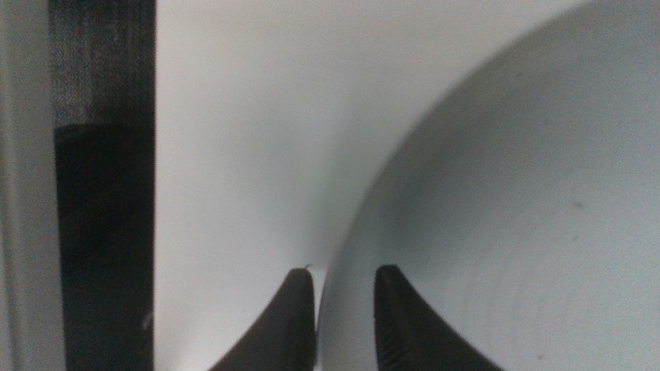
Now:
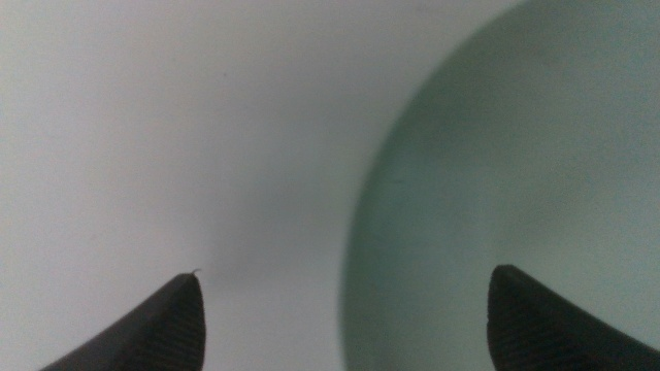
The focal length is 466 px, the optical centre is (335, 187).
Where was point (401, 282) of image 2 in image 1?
out of view
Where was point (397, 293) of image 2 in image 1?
out of view
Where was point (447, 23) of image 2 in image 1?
out of view
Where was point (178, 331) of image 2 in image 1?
on the gripper
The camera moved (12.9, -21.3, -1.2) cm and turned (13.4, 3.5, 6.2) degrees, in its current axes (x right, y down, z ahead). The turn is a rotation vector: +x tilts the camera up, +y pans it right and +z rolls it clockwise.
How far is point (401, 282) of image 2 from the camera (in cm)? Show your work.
Same point in image 1: out of view, so can't triangulate
Depth by eye: about 15.2 cm
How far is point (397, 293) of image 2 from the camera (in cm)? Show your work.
Same point in image 1: out of view, so can't triangulate
Depth by eye: about 15.2 cm
